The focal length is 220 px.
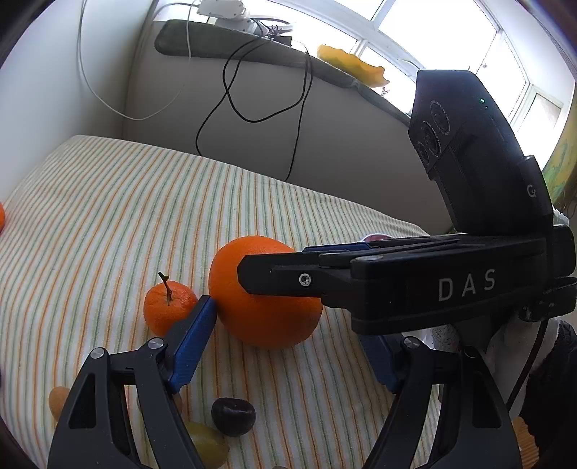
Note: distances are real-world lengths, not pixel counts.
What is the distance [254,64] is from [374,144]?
1.091ft

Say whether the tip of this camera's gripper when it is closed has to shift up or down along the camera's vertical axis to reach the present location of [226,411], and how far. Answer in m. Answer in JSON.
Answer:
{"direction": "down", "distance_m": 0.053}

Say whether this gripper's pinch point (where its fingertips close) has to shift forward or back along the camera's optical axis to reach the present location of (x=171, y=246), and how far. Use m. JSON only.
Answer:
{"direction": "forward", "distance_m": 0.032}

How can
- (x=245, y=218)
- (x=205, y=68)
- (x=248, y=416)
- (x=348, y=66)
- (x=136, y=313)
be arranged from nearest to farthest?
1. (x=248, y=416)
2. (x=136, y=313)
3. (x=245, y=218)
4. (x=205, y=68)
5. (x=348, y=66)

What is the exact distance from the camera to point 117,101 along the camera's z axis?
0.28 metres

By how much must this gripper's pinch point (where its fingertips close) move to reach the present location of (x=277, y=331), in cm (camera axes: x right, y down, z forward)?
(-0.3, 1.2, -2.2)

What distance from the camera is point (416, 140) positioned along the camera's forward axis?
0.366 feet

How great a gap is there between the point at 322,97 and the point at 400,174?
0.32 m

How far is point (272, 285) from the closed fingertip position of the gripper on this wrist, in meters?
0.04

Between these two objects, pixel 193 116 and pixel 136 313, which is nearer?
pixel 136 313

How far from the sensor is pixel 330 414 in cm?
11.7

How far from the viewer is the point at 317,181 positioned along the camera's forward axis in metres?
0.55

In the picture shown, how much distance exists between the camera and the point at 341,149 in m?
0.48

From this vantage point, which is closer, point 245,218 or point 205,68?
point 245,218

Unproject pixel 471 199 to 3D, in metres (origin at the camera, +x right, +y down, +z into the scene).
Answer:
(0.079, -0.017, 0.067)

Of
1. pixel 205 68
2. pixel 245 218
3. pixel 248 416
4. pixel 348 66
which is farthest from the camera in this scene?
pixel 348 66

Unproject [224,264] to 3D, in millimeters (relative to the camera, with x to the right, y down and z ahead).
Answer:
(-32, 13, 115)

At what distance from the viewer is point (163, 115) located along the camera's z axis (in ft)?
1.18

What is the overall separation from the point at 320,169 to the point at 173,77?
1.313 feet

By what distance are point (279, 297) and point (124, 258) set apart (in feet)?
0.40

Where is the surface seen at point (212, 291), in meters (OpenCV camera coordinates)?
(-0.039, 0.028, 0.115)

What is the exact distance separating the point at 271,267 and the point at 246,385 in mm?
85

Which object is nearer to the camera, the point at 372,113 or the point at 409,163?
the point at 372,113

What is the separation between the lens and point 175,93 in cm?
33.3

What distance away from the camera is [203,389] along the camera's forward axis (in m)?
0.10

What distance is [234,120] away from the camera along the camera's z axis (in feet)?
1.32

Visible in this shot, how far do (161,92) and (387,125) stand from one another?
1.677 ft
